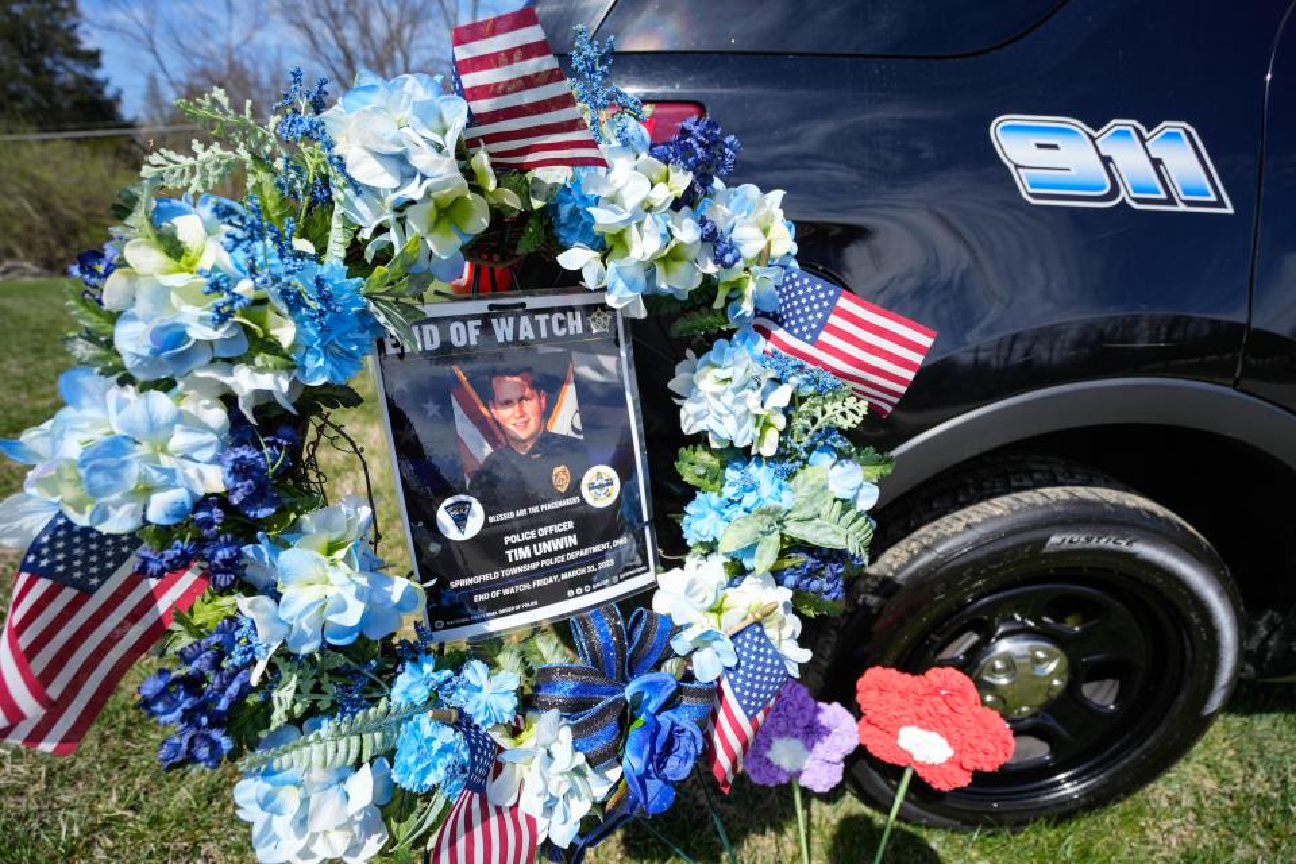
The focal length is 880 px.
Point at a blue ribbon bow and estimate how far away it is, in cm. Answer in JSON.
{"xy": [610, 678], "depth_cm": 89.1}
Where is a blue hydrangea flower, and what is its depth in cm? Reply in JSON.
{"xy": [326, 583], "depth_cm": 73.5}
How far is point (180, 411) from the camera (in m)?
0.699
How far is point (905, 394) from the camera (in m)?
0.957
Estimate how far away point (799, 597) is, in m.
0.958
